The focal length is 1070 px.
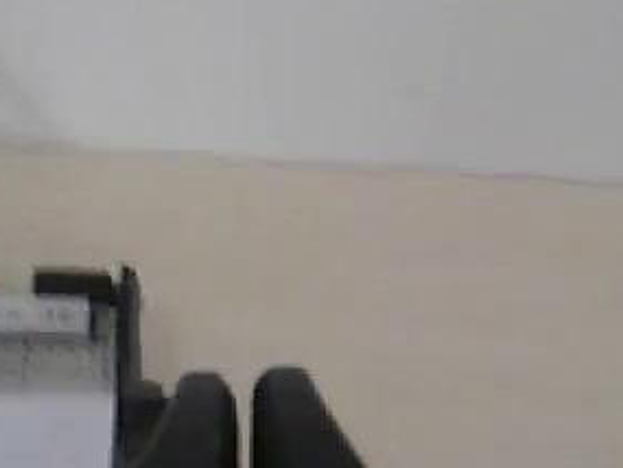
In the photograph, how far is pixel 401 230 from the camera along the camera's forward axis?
2.171 ft

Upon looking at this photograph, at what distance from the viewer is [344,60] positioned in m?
0.611

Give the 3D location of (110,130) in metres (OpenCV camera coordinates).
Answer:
(-0.123, -0.064, 0.652)

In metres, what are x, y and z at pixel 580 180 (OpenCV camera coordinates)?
(0.173, -0.035, 0.709)

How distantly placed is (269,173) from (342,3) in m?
0.137

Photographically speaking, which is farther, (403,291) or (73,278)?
(403,291)

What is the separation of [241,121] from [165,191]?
0.063m

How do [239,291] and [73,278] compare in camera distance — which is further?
[239,291]

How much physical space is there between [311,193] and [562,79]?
164mm

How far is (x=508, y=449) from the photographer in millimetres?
584

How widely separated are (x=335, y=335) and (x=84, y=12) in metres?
0.227

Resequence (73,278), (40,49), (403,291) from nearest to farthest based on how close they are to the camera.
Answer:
(73,278)
(40,49)
(403,291)

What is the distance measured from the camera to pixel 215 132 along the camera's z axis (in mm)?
658

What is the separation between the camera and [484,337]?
62.4 cm

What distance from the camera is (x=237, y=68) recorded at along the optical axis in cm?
61.4

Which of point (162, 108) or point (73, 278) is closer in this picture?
point (73, 278)

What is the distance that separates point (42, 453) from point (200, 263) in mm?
160

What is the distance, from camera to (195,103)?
0.636m

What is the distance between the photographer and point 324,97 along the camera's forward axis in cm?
63.6

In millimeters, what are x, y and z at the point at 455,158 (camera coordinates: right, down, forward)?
(91, -48, 686)

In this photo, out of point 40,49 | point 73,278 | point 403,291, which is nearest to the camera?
point 73,278

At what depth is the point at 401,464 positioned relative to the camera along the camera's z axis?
56.9 cm

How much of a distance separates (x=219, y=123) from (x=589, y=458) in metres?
0.279
